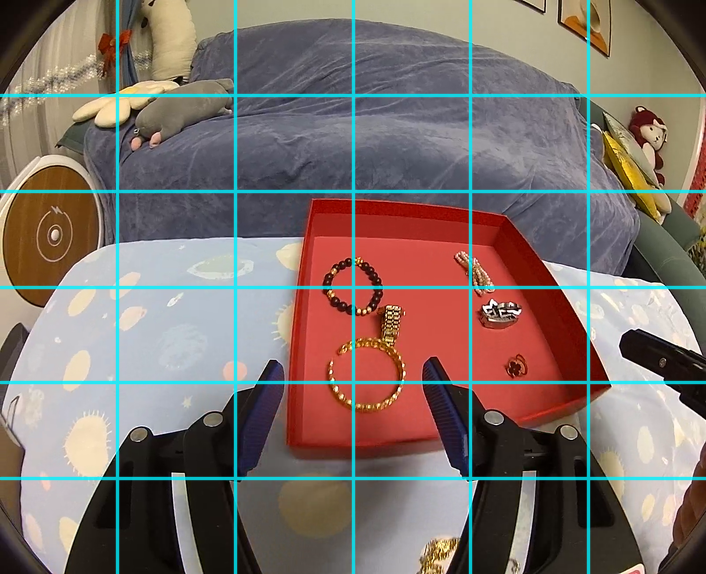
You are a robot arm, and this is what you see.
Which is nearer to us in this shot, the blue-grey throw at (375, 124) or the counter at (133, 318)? It looks like the counter is nearer.
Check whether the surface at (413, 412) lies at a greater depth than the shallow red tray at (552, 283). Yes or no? no
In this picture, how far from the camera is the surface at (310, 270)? That's 0.262 metres.
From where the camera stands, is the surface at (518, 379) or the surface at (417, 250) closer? Looks like the surface at (518, 379).
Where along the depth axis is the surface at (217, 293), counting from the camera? Close to 0.239 metres.
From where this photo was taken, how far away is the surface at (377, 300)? About 0.242 metres from the camera.
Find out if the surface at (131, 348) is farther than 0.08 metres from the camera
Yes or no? yes
